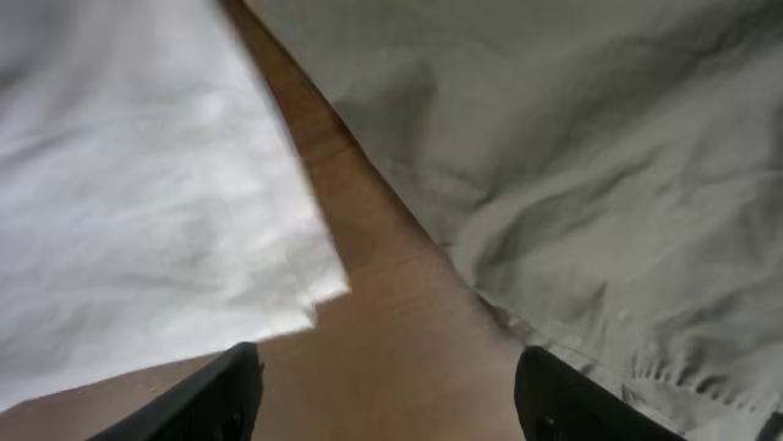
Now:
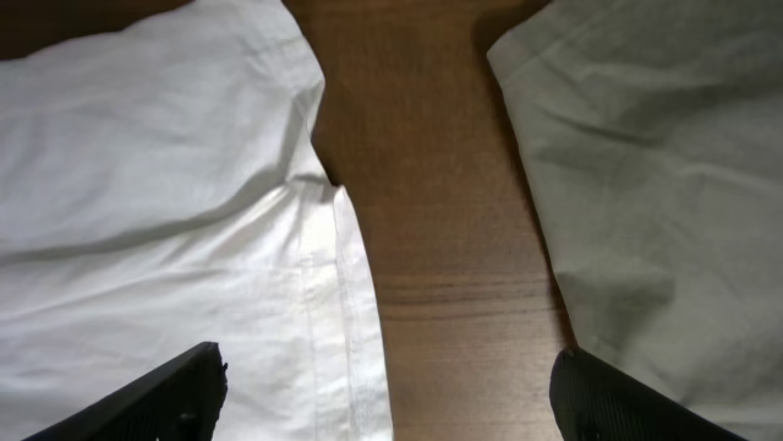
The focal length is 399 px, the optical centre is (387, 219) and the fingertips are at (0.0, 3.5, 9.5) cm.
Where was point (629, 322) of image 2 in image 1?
[409, 129]
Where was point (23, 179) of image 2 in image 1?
out of view
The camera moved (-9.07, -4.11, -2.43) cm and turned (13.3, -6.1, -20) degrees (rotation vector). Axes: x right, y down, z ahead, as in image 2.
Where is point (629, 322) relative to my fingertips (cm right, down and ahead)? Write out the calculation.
Same point in image 1: (409, 129)
Lens distortion: small
With the camera's turn undone = (409, 129) rotated by (-13.3, 6.1, 20) degrees = (464, 241)
Disparity in x = 464 - 629 = -165 px
Pixels from centre = 464 - 387 = 77 px
Depth = (focal length · move right - pixels from centre · move ahead) / disparity = (399 · (-9.07) - 77 · (-2.43)) / (-165) = (-3618.93 - (-187.11)) / (-165) = -3431.82 / (-165) = 20.8 cm
Right of the camera = (x - centre x) · depth / focal length = (629 - 387) · 20.8 / 399 = 12.6 cm
Down from the camera = (y - centre y) · depth / focal length = (322 - 219) · 20.8 / 399 = 5.4 cm
From the fingertips = (right, down, depth) - fingertips = (12.6, 5.4, 20.8) - (0.0, 3.5, 9.5) = (12.6, 1.9, 11.3) cm
Between the fingers? no
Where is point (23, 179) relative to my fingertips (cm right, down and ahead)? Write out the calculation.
Same point in image 1: out of view, so can't triangulate
Estimated depth ≈ 23.7 cm
Right of the camera ≈ -21.9 cm
Down from the camera ≈ -2.4 cm
From the fingertips = (right, down, depth) - fingertips = (-21.9, -2.4, 23.7) - (0.0, 3.5, 9.5) = (-21.9, -5.9, 14.2) cm
Between the fingers? no
